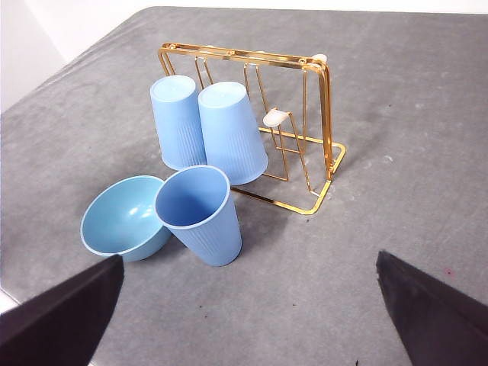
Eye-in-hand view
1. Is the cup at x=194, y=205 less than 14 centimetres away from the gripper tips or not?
No
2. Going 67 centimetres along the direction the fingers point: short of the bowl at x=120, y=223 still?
No
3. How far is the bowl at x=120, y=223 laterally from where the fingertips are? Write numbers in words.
Left: eighteen centimetres
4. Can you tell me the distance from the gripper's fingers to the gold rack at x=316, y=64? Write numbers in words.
Twenty-seven centimetres
